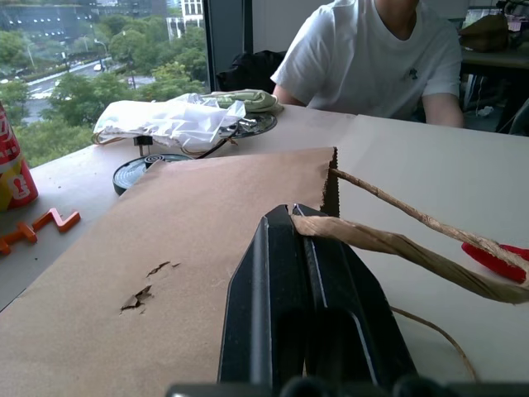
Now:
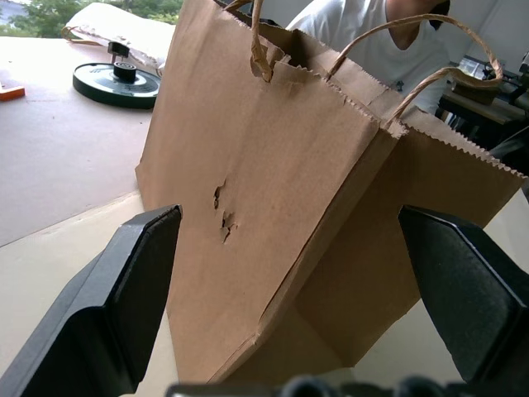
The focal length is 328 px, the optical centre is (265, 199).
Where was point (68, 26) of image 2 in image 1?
[95, 132]
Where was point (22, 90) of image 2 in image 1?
[77, 215]
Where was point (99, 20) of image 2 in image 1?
[120, 118]
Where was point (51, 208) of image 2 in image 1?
hidden
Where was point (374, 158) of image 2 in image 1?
moved
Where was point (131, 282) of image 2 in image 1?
on the gripper
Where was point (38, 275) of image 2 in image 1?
out of view
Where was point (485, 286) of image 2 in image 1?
on the gripper
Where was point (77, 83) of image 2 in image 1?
[119, 190]
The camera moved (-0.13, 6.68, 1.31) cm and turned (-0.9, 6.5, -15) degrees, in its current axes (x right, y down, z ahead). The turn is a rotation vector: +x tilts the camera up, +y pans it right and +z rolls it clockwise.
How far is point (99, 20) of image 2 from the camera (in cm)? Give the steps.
In image 1: (120, 118)
Lens distortion: small
Corrected for the turn = (120, 118) rotated by (0.9, -6.5, 15) degrees = (101, 66)
Disparity in y = 66 - 20 = 46 px
Pixels from centre = 66 - 199 = -133 px
Depth = (focal length * move down - pixels from centre * move ahead) / disparity = (328 * 6.68 - (-133) * 1.31) / 46 = (2191.04 - (-174.23)) / 46 = 2365.27 / 46 = 51.4 cm
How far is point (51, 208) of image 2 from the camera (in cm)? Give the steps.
In image 1: hidden, so can't triangulate
Depth by eye: about 22.1 cm
